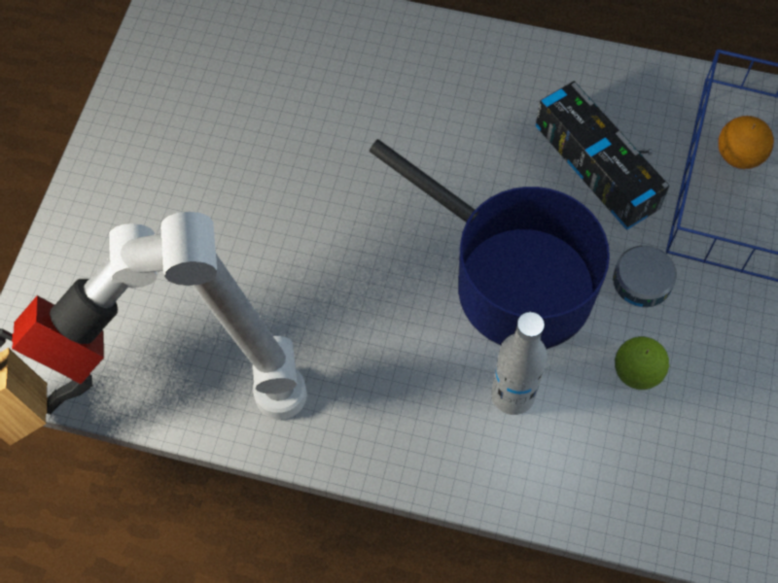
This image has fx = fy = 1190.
Operator: dist the box at [601, 154] to the bottle at [519, 366]? Measure in metres. Answer in a sentence.
Robot: distance from the box at [601, 154] to the bottle at [519, 366] is roughly 0.40 m
Operator: What depth would a depth sensor at the camera report for the bottle at [519, 366]? Measure in metres. Answer in a sentence.
Robot: The distance from the camera to the bottle at [519, 366] is 1.47 m.
Operator: please estimate depth for the box at [601, 154]
Measure in metres. Answer in a sentence.
Robot: The box at [601, 154] appears at a camera distance of 1.71 m.
Operator: Camera distance of the block at [19, 397]? Measure in metres. Answer in a sentence.
Robot: In camera coordinates, the block at [19, 397] has a depth of 1.45 m.
